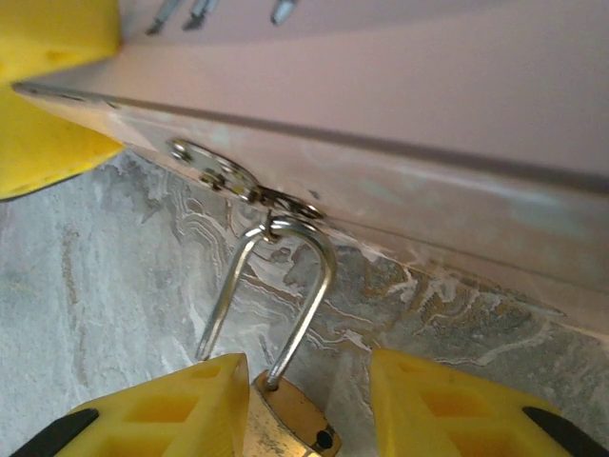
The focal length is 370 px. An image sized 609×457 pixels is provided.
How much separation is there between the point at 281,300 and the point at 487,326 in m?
0.07

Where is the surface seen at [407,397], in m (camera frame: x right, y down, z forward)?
(0.019, 0.031, 0.067)

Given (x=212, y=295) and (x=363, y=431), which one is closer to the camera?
(x=363, y=431)

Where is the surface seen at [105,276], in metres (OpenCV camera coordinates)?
(-0.116, 0.028, 0.212)

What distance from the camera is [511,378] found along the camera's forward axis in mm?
95

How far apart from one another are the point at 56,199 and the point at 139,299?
0.512 feet

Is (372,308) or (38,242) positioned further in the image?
(38,242)

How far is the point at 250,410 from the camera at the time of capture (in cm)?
10.8

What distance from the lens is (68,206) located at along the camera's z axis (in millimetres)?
269

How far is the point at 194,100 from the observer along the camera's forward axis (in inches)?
2.36

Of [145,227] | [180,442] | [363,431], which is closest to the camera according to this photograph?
[180,442]

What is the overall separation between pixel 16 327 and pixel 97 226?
9.6 cm

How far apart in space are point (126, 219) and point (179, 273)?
67mm

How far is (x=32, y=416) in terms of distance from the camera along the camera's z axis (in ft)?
0.67

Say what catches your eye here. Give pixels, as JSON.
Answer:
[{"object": "small hasp", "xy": [218, 171]}]

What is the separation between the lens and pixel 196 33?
68 millimetres

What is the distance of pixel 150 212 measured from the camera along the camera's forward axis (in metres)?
0.21

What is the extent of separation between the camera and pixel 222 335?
15.1 centimetres
